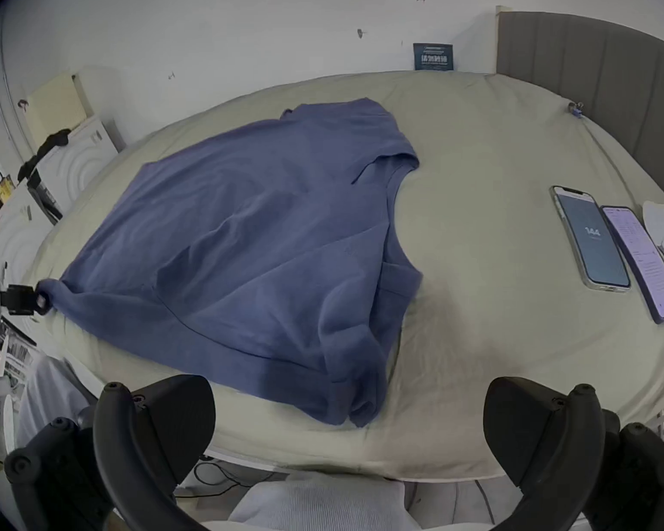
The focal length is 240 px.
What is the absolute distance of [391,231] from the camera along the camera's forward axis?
0.223 metres

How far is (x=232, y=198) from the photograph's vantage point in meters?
0.303

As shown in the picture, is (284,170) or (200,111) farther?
(200,111)

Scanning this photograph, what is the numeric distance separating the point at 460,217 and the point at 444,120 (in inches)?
9.78

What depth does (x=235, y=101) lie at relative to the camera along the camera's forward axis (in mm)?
859

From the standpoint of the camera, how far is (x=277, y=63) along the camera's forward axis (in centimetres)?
87.3

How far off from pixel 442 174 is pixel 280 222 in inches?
7.73

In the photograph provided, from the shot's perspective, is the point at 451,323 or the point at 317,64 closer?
the point at 451,323

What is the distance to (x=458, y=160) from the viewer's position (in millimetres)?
268

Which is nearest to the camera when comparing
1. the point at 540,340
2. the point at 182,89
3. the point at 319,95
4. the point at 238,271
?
the point at 540,340

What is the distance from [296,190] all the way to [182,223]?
0.168 metres

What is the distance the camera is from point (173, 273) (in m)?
0.244

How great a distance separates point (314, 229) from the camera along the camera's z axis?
24.1 cm

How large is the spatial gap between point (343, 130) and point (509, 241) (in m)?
0.287

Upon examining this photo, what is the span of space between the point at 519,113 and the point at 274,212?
512mm

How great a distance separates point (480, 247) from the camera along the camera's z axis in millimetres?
191

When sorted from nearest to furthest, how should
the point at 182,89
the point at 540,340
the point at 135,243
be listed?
the point at 540,340, the point at 135,243, the point at 182,89

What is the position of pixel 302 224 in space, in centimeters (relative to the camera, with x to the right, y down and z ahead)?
(-3.1, -4.2, 25.1)

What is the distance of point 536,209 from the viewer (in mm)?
199

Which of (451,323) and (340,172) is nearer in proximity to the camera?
(451,323)

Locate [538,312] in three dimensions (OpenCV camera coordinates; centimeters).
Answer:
(16.1, 3.8, 14.4)

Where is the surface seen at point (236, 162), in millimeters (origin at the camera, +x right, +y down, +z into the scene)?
(-157, -166, 358)

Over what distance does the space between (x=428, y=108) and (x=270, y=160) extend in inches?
12.59
